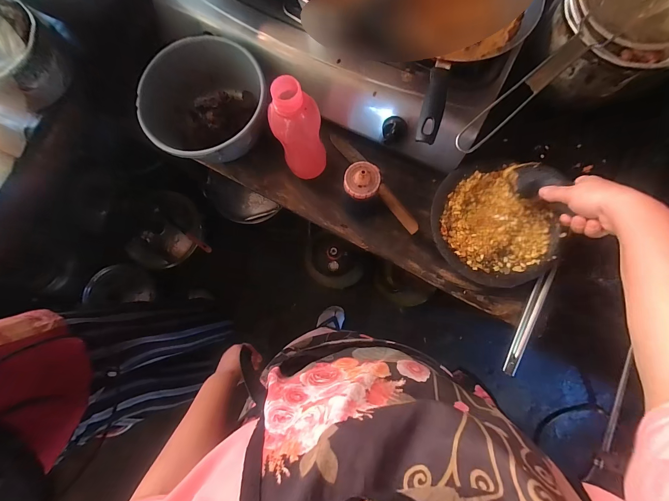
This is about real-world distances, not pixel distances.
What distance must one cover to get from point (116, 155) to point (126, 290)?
21.04 inches

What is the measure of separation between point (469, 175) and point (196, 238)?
1015 millimetres

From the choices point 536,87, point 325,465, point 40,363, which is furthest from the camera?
point 40,363

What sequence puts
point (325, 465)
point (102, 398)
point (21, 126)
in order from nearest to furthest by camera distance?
point (325, 465) < point (21, 126) < point (102, 398)

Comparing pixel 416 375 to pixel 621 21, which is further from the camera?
pixel 621 21

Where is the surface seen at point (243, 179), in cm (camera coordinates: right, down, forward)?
(-19.8, -15.5, 65.0)

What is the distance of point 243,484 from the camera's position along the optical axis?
0.189 meters

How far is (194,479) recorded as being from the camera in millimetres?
235

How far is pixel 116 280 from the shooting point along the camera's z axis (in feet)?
3.886

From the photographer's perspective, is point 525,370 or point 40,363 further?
point 525,370

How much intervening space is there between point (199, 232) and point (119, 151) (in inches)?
17.87

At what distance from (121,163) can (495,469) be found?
147.5 centimetres

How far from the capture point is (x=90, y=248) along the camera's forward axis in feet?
4.114

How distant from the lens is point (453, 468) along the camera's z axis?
7.30 inches

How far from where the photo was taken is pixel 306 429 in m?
0.225

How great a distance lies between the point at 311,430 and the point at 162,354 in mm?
802

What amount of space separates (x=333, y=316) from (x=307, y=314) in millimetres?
123

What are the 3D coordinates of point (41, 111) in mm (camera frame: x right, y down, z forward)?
(-544, -258, 554)

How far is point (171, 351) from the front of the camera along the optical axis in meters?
0.895

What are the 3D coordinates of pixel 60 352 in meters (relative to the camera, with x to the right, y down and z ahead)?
(-0.472, 0.176, 0.514)

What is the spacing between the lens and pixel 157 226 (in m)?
1.159

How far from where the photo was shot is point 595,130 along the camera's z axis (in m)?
0.598
